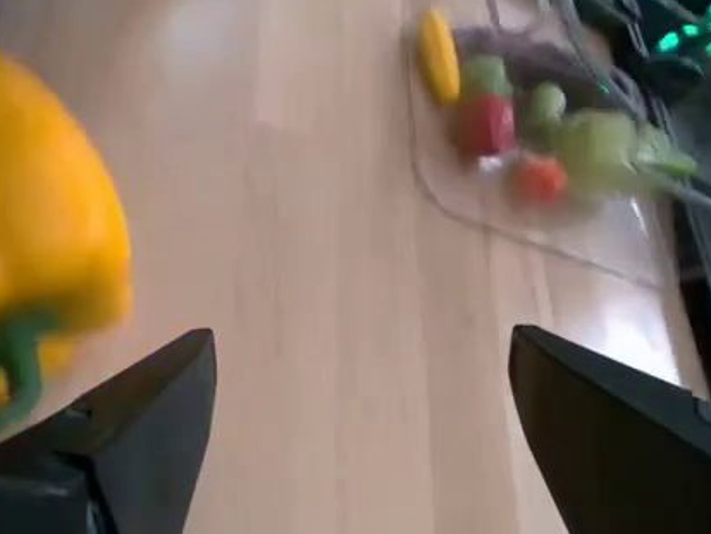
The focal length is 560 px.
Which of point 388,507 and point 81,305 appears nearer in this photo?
point 81,305

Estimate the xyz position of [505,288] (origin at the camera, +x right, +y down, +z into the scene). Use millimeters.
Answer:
(77, 11, 300)

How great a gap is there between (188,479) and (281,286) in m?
0.134

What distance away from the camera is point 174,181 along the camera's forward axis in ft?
0.685

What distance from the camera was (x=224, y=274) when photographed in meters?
0.206

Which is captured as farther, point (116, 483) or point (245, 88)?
point (245, 88)

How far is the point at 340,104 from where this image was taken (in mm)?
280

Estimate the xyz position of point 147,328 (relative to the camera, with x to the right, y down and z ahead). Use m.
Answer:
(-0.070, 0.021, 0.182)

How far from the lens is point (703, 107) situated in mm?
526

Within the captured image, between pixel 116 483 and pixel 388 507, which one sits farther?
pixel 388 507

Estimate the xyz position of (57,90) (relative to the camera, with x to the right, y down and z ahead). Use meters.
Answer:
(-0.109, -0.065, 0.194)

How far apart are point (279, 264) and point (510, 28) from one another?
0.980ft

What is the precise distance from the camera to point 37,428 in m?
0.065

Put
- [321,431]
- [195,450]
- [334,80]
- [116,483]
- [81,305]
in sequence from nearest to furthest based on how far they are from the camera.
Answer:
[116,483], [195,450], [81,305], [321,431], [334,80]

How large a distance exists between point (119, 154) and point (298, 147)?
0.082 m

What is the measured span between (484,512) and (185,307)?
150 millimetres

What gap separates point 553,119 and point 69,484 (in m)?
0.345

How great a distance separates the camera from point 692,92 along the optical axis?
521 millimetres

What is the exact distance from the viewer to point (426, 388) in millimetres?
243

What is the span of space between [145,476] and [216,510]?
0.378ft

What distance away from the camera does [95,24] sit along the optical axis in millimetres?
214

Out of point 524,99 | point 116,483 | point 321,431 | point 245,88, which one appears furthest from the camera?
point 524,99

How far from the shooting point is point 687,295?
415mm
